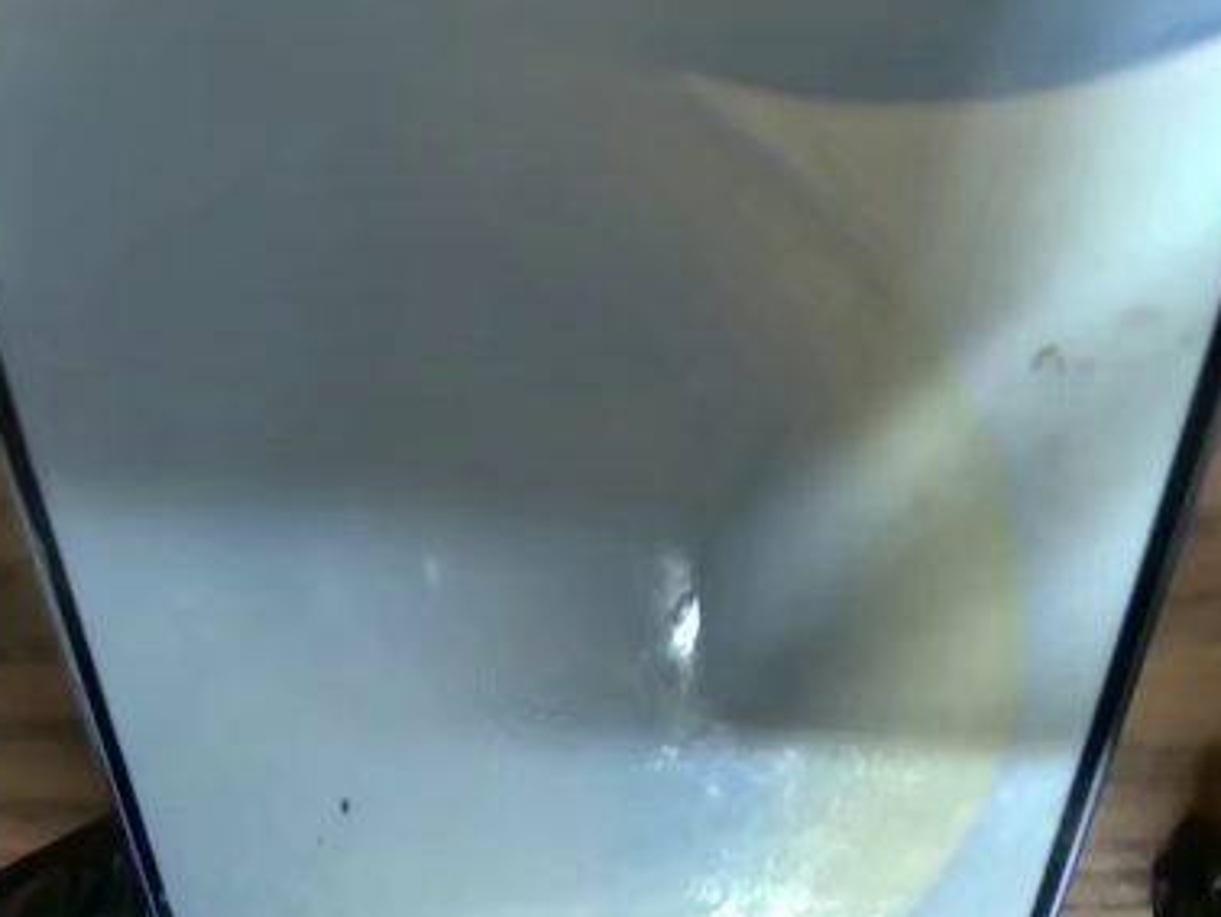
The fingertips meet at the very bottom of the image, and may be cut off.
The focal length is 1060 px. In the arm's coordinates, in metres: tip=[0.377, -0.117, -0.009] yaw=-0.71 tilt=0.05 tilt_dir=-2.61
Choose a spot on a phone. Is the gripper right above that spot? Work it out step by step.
Phone: pixel (604, 283)
Where the gripper would land: (672, 874)
Error right in the picture ≈ -0.005 m
Error up in the picture ≈ 0.056 m
Picture right, in the arm's axes = (cos(yaw), sin(yaw)) = (cos(-0.71), sin(-0.71)) = (0.758, -0.652)
Picture up, in the arm's axes = (-sin(yaw), cos(yaw)) = (0.652, 0.758)
Move = error right · picture right + error up · picture up = -0.005 · (0.758, -0.652) + 0.056 · (0.652, 0.758) = (0.033, 0.046) m
Goal = tip + move = (0.377, -0.117) + (0.033, 0.046) = (0.410, -0.071) m
Distance to move = √(0.033² + 0.046²) = 0.057 m
Lined up (within 0.02 m)? 0.057 ≥ 0.02, so no
